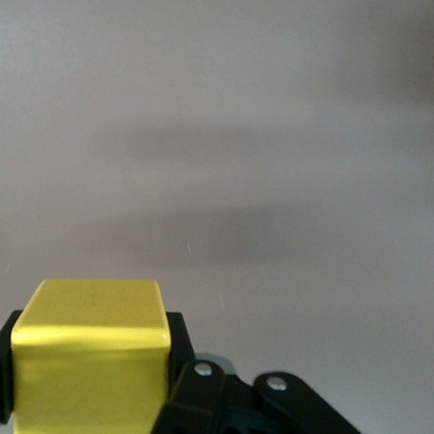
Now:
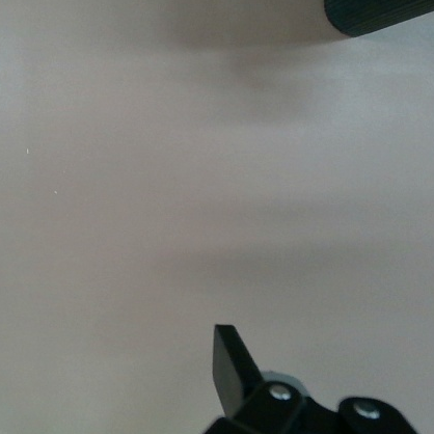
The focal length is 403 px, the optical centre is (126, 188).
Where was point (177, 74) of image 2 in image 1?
[408, 137]
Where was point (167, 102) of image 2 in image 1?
[390, 176]
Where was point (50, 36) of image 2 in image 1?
[236, 84]
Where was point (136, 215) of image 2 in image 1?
[326, 322]
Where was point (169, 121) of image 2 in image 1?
[388, 202]
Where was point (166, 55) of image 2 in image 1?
[398, 111]
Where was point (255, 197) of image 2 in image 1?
out of view
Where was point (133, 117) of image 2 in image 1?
[340, 198]
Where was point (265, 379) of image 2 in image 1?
on the gripper
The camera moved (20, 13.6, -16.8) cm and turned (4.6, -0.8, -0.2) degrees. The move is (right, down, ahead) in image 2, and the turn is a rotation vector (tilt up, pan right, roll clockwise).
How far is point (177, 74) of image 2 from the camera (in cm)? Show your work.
Match in image 1: (408, 137)
Lens distortion: too large to triangulate
Depth ≈ 53.8 cm
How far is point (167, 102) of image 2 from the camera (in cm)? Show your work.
Match in image 1: (390, 176)
Lens distortion: small
Without the rotation = (390, 176) rotated by (-4.6, 0.8, 0.2) degrees = (398, 209)
Parallax in x = 398 - 167 = 231 px
Pixels from centre = 398 - 126 = 272 px
Depth = (focal length * move right - pixels from centre * move ahead) / parallax = (403 * 20 - 272 * (-16.8)) / 231 = (8060 - (-4569.6)) / 231 = 12629.6 / 231 = 54.7 cm
